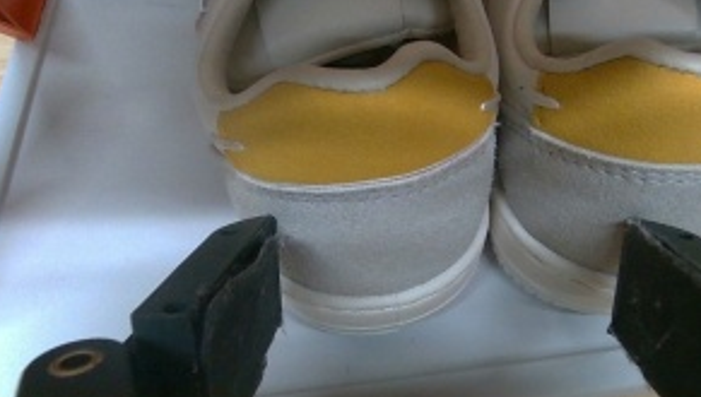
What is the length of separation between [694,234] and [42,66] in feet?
0.653

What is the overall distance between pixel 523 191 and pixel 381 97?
0.050 metres

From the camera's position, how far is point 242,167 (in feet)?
0.310

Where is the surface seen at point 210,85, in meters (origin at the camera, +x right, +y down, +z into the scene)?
(-0.027, -0.022, 0.107)

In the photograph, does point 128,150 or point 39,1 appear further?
point 39,1

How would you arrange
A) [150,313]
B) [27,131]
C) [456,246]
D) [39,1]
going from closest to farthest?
1. [150,313]
2. [456,246]
3. [27,131]
4. [39,1]

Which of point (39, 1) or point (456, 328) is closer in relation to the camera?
point (456, 328)

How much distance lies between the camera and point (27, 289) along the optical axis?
14.3 centimetres

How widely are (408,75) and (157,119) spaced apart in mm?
116

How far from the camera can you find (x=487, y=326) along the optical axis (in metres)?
0.129

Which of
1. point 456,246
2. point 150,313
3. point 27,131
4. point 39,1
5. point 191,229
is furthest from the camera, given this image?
point 39,1

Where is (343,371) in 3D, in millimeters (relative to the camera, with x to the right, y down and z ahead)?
(-2, 42, 127)

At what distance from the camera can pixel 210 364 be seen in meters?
0.069

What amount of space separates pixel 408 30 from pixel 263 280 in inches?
2.23

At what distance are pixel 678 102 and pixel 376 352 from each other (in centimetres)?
8.6

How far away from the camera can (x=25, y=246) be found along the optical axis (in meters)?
0.150

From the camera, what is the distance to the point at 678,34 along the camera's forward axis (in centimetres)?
9.9

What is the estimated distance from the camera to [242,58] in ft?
0.362

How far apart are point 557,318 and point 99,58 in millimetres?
170

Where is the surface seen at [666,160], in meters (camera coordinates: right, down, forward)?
(0.061, -0.008, 0.096)

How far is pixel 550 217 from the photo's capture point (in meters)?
0.105

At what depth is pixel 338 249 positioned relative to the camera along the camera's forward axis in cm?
10.7

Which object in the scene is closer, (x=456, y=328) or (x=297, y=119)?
(x=297, y=119)
